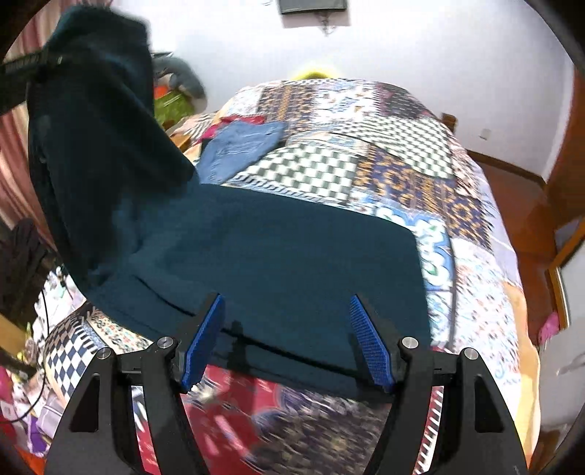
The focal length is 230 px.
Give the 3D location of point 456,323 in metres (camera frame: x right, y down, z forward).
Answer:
(0.199, 0.094, 0.194)

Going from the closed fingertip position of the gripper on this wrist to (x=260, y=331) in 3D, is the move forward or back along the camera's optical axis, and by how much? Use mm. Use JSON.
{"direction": "forward", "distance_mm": 24}

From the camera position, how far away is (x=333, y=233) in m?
0.222

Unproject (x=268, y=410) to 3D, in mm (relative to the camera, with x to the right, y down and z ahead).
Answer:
(-11, 109, 117)

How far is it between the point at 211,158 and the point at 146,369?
0.508m

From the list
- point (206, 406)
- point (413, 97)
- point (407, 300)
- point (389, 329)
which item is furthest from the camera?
point (413, 97)

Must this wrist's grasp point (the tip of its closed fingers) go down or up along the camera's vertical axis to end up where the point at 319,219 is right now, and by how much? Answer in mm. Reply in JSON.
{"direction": "up", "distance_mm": 60}

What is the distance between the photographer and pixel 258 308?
0.552 feet

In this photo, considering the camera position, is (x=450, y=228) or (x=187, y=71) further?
(x=187, y=71)

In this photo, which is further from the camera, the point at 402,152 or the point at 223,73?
the point at 223,73

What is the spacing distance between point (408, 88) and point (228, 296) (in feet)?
5.172

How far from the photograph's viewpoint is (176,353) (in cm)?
6.7

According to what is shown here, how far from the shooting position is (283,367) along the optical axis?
0.138 metres

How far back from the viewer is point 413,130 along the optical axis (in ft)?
1.393

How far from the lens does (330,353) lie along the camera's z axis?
0.142m

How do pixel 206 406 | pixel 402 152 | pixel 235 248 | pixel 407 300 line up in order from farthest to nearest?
1. pixel 402 152
2. pixel 235 248
3. pixel 407 300
4. pixel 206 406

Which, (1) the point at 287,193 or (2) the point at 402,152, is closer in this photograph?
(1) the point at 287,193

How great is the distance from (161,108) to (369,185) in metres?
1.534

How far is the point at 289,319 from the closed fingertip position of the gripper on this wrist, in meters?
0.039

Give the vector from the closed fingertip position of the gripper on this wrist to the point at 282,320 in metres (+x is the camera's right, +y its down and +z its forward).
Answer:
(-0.004, 0.021, 0.032)

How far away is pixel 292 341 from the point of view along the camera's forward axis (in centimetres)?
14.9

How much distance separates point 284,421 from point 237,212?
7.70 inches

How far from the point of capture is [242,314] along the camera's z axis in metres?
0.163

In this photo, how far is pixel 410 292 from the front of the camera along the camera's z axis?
17.9 cm

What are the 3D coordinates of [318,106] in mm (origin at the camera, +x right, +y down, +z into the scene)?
(101, -420, 604)

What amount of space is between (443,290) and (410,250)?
87mm

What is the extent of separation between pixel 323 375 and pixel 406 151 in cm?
45.7
